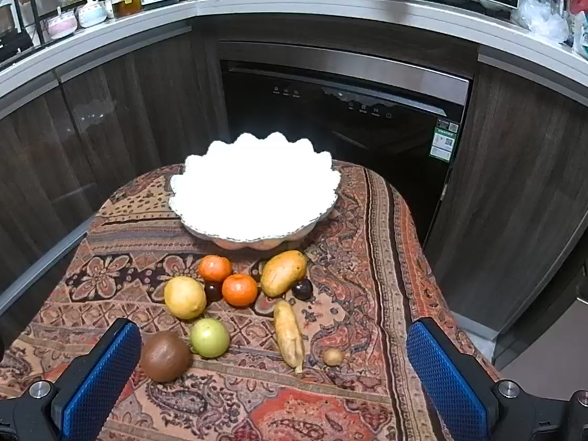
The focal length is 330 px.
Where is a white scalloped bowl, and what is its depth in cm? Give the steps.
Position in the image: (256, 194)
Edges: (171, 191), (336, 191)
Span in the image = 336 - 171 = 165 px
Actual span ~ 27.6 cm
Distance from the camera = focal length * actual span / span in the image = 330 * 27.6 / 165 = 55.2 cm
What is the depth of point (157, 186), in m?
0.645
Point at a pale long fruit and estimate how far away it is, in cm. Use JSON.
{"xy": [288, 333], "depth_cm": 37.0}
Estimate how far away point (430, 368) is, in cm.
8.8
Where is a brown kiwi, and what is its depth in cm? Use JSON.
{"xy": [165, 356], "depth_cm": 33.4}
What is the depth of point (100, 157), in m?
0.633
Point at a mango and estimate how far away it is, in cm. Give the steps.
Position in the image: (281, 272)
Edges: (261, 289), (304, 254)
Span in the image = sqrt((304 - 261)**2 + (289 - 254)**2) = 55 px
Actual span ~ 7.5 cm
Distance from the camera = focal length * actual span / span in the image = 330 * 7.5 / 55 = 45.0 cm
